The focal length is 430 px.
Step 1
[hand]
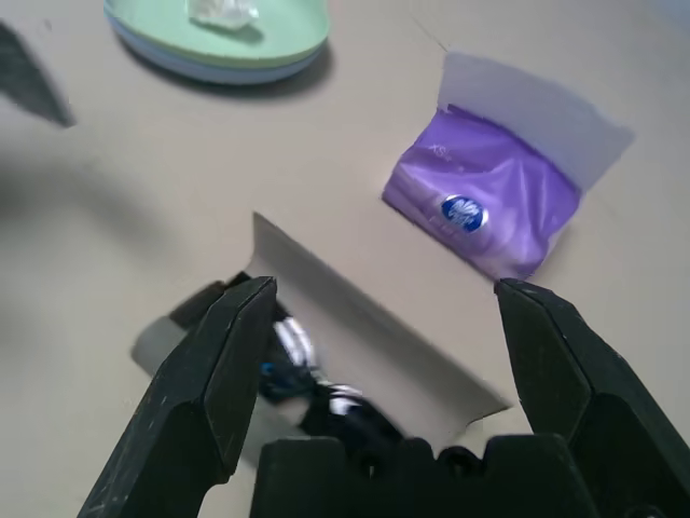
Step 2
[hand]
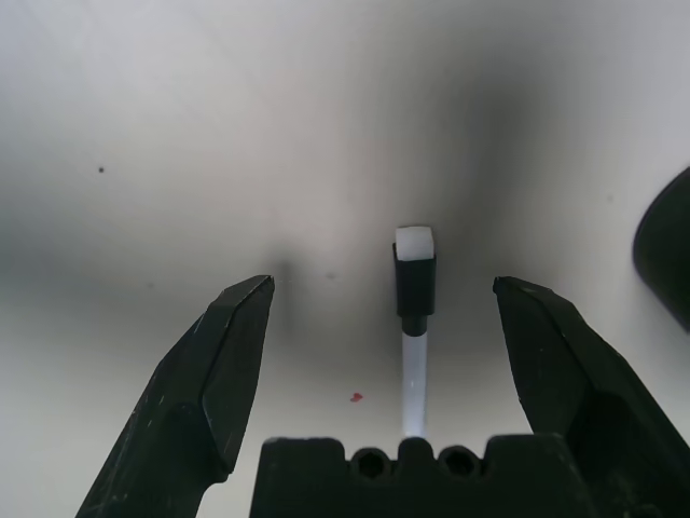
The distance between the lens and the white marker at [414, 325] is 15.1 centimeters.
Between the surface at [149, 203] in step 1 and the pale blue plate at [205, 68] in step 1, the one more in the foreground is the surface at [149, 203] in step 1.
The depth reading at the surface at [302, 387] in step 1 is 20.2 centimeters.
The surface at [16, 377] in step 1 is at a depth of 19.3 centimeters.
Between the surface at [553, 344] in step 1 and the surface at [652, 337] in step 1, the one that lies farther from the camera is the surface at [652, 337] in step 1.
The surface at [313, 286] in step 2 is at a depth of 14.5 centimeters.
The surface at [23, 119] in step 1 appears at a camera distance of 28.2 centimeters.
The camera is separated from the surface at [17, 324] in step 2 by 15.6 centimeters.
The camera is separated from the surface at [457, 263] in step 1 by 30.3 centimeters.
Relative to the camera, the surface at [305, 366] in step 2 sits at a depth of 16.8 centimeters.
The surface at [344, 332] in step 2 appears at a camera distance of 15.8 centimeters.
